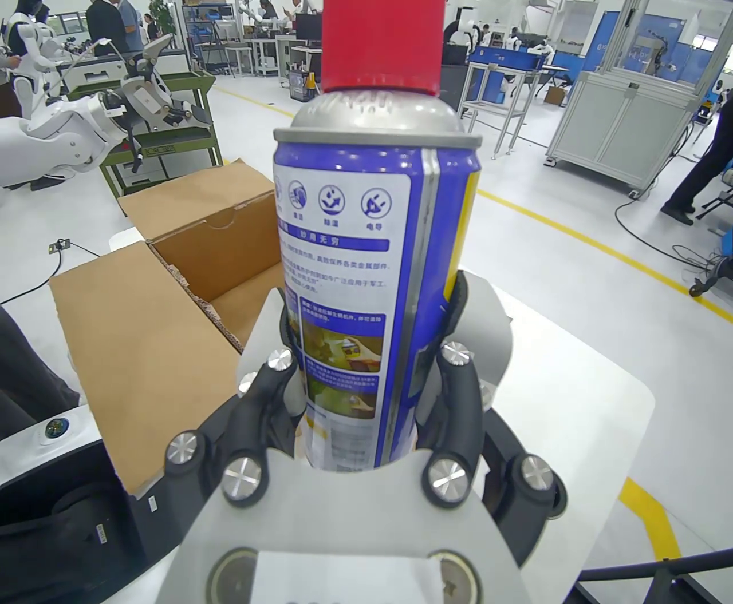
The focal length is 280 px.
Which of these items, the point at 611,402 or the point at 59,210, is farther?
the point at 59,210

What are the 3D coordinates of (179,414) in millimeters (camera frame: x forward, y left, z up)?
(215, 140, -96)

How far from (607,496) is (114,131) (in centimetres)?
88.6

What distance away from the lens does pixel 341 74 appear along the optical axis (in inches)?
2.78

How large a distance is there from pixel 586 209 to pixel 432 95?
2916mm

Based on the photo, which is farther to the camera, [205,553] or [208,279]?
[208,279]

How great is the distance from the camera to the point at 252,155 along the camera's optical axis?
2554 mm

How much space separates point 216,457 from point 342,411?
44mm

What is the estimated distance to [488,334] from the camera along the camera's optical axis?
8.4 centimetres

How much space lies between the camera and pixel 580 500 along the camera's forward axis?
30.6 cm

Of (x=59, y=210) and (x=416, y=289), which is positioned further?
(x=59, y=210)

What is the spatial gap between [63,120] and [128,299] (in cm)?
35.1

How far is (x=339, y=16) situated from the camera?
6.6cm

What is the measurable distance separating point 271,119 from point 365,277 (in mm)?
4039

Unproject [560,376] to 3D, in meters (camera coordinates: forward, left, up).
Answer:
(0.416, -0.325, -0.130)

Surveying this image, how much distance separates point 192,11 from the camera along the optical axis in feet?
13.344

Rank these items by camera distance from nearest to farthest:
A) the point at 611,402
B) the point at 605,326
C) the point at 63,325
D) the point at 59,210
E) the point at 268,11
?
the point at 63,325, the point at 611,402, the point at 605,326, the point at 59,210, the point at 268,11

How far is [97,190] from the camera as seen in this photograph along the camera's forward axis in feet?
6.417

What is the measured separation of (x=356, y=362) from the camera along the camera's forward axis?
92 mm

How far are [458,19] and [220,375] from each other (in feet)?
16.241

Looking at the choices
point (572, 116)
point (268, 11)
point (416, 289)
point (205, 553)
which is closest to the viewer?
point (205, 553)

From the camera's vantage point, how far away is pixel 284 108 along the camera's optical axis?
11.802 feet

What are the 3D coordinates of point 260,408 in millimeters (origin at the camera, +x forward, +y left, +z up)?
(75, 26, -32)
